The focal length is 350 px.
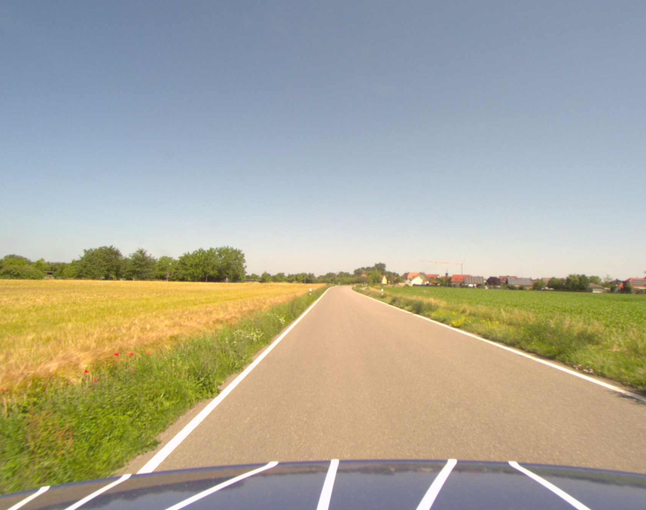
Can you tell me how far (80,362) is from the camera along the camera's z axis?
19.8ft

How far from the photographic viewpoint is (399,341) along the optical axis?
9.54 m

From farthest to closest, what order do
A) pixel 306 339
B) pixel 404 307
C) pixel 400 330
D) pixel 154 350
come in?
1. pixel 404 307
2. pixel 400 330
3. pixel 306 339
4. pixel 154 350

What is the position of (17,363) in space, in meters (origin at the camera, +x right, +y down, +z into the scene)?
(-5.47, 1.98, 6.31)

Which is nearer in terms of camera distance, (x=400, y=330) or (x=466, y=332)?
(x=466, y=332)

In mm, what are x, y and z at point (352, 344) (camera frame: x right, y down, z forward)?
(837, 2466, 9248)

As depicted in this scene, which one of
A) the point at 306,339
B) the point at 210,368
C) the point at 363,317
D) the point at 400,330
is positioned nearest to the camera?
the point at 210,368

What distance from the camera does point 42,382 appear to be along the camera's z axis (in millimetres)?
4717

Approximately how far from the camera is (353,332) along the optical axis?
38.1ft

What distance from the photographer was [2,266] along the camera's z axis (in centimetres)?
7624

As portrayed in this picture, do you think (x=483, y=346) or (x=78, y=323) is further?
(x=78, y=323)

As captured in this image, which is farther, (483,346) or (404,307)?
(404,307)

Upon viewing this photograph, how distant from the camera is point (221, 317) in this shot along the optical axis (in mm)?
13155

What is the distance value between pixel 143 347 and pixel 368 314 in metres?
12.8

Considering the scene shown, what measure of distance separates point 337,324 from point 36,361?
9439 millimetres

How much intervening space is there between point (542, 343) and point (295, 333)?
7202 mm

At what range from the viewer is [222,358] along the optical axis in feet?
21.5

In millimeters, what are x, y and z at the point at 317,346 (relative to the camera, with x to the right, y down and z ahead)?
(-109, 2461, 9128)

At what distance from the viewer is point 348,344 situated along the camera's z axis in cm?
928

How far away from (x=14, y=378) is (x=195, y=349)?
3024 millimetres

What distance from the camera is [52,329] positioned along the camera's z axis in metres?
11.4

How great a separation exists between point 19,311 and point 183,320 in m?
8.71

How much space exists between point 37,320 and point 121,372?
1037cm
